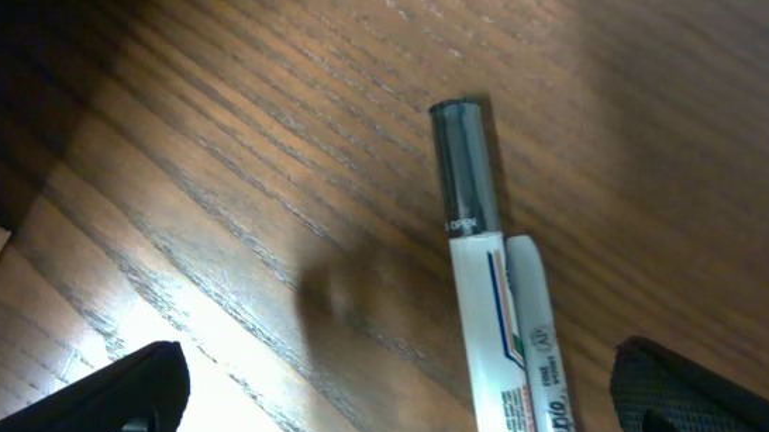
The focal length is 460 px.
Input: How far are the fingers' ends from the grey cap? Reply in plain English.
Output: Measured at the fingertips, my distance to the grey cap is 0.062 m.
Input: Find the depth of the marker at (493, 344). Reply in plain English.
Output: Seen from the camera, the marker at (493, 344) lies at a depth of 0.121 m.
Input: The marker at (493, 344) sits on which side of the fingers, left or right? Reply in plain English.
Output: The marker at (493, 344) lies to the gripper's right.
